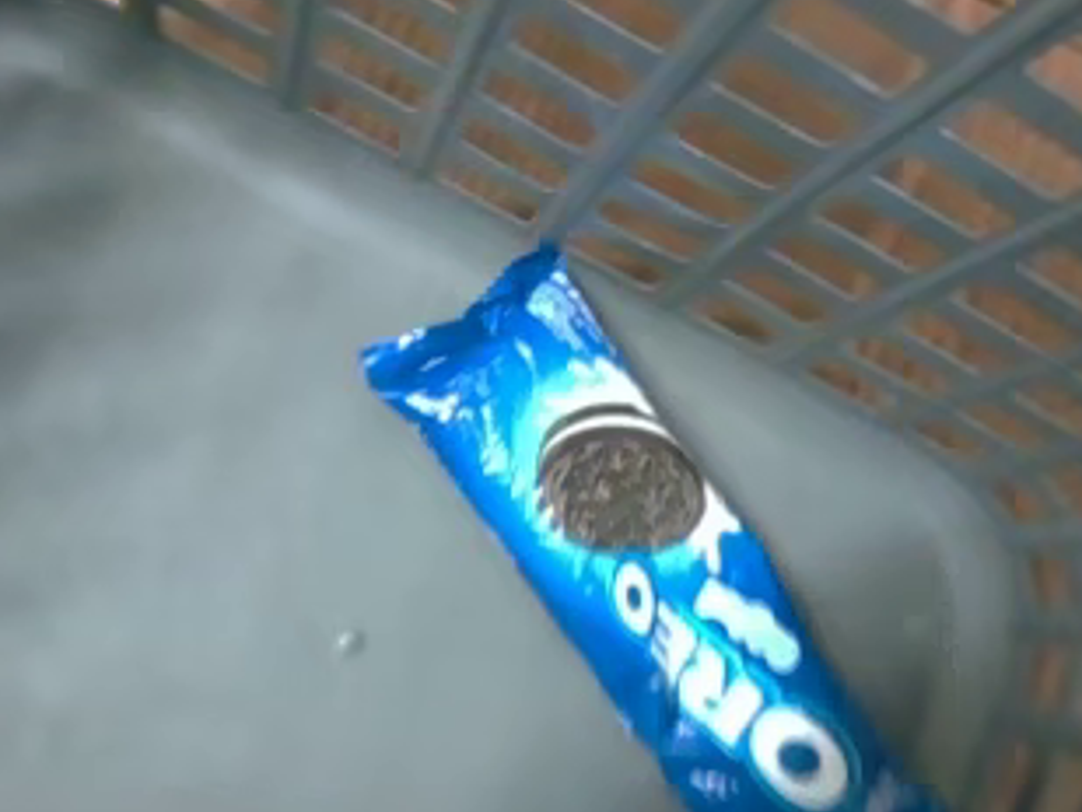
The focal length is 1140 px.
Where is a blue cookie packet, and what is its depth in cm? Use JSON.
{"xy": [509, 379], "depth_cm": 28.4}
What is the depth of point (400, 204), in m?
0.29
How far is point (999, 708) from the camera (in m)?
0.33
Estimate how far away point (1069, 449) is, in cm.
29.2
